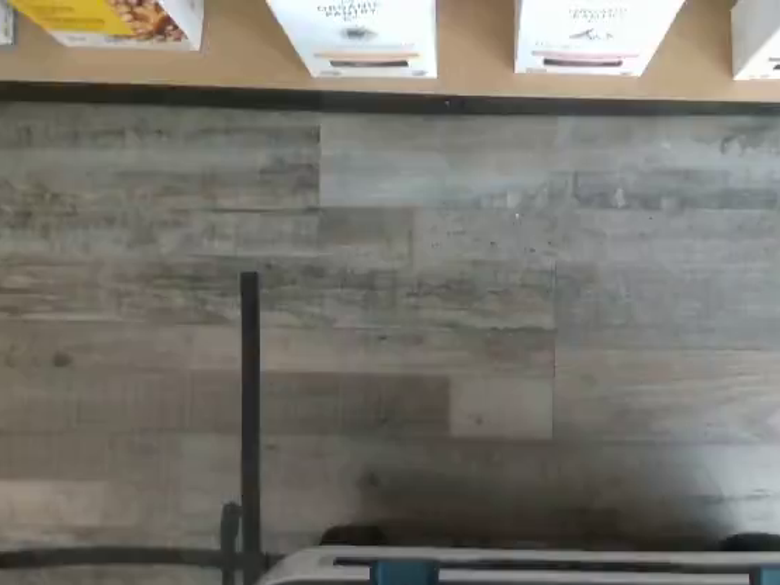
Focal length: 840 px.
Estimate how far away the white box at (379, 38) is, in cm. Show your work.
True size ~ 12.0 cm
Edge pixels: (290, 38), (434, 38)
Size in the image = 434 - 290 = 144 px
Depth = focal length * true size / size in the image = 840 * 12.0 / 144 = 70.0 cm
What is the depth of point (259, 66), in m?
0.814
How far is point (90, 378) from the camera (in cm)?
89.1
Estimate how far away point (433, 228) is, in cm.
88.0
